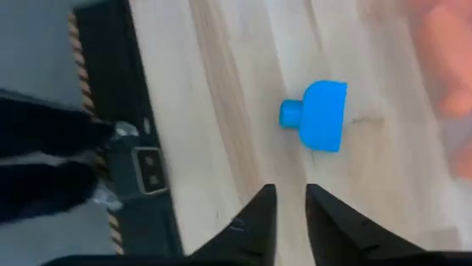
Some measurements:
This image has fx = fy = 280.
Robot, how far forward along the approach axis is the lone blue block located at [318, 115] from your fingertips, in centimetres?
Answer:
Around 15 centimetres to go.
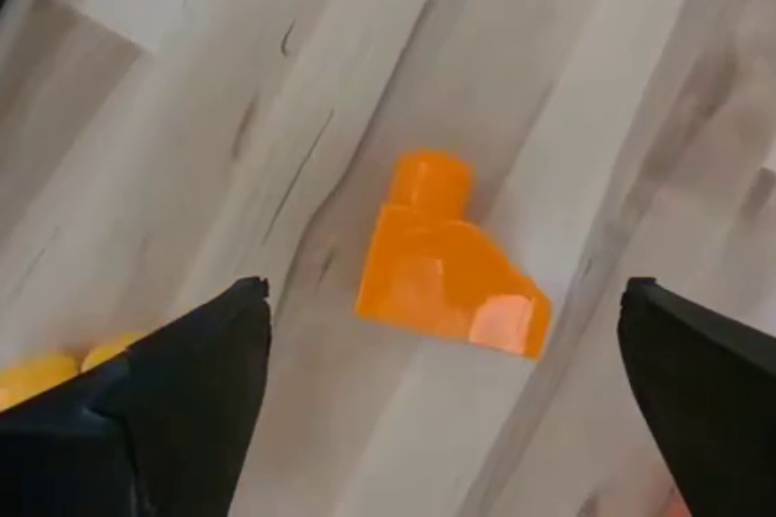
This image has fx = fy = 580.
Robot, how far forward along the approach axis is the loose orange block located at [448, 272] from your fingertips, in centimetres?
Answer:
Around 7 centimetres to go.
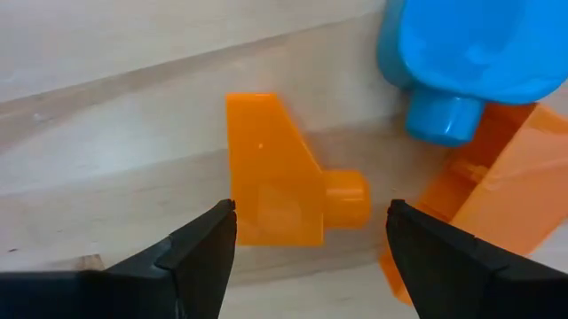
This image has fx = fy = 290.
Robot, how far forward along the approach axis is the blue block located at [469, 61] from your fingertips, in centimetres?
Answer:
Around 1 centimetre to go.
